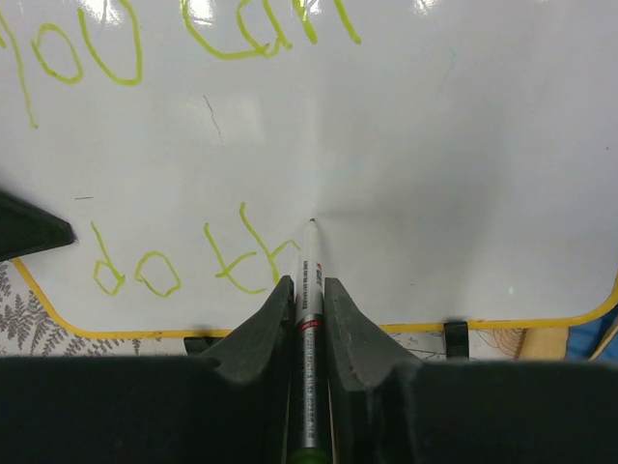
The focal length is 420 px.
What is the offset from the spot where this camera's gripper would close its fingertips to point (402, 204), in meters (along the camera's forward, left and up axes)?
(0.056, -0.045, 0.033)

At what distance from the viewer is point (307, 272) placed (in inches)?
5.79

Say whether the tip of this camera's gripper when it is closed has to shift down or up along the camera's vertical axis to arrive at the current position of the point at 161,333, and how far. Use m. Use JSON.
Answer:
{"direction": "down", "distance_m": 0.048}

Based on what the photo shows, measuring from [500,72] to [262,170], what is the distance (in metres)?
0.11

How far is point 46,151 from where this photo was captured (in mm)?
214

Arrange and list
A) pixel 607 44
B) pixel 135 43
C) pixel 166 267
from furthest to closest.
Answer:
pixel 166 267, pixel 135 43, pixel 607 44

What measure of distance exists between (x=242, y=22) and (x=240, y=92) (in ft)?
0.09

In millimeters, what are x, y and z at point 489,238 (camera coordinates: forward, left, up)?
(209, -91, -3)

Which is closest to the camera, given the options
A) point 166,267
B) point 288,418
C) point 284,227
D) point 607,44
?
point 288,418

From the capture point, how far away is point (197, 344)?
26.4 centimetres

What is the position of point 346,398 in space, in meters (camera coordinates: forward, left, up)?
(0.059, -0.005, -0.024)

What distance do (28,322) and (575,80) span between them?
0.40 metres

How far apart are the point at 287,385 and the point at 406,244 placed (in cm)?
13.5

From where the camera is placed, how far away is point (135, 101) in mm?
191

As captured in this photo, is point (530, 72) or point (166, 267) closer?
point (530, 72)

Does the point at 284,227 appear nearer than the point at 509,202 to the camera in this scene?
No

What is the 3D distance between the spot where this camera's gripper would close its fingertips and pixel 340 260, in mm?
82

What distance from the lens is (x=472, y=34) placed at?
158mm

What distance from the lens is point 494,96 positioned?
170 mm

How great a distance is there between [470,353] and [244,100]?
20.0cm

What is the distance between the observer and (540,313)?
229 mm

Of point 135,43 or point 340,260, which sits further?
point 340,260

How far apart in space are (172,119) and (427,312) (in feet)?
0.56

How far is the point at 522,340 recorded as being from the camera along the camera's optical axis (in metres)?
0.25

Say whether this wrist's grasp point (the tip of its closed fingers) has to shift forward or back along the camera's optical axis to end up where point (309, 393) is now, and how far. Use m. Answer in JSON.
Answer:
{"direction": "back", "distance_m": 0.057}

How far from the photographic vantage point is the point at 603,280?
212mm

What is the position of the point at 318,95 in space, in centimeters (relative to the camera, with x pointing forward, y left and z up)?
(17.8, -0.4, 5.8)
